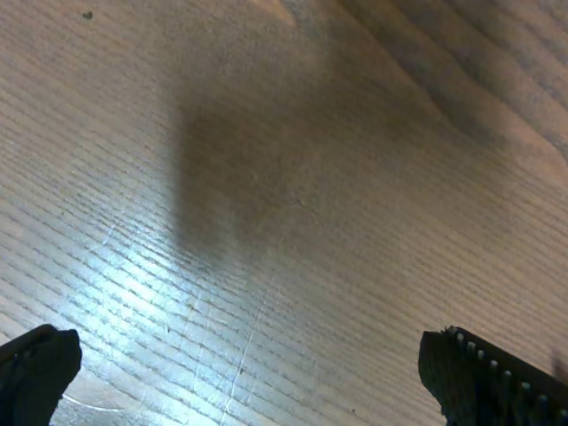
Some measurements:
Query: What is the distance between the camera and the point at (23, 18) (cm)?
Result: 14.5 cm
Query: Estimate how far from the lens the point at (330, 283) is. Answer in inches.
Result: 6.9 in
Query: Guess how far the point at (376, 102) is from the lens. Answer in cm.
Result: 16.8 cm
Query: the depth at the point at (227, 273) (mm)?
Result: 170 mm
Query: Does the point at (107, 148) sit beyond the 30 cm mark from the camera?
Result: nope
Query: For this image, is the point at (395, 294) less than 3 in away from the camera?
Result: nope
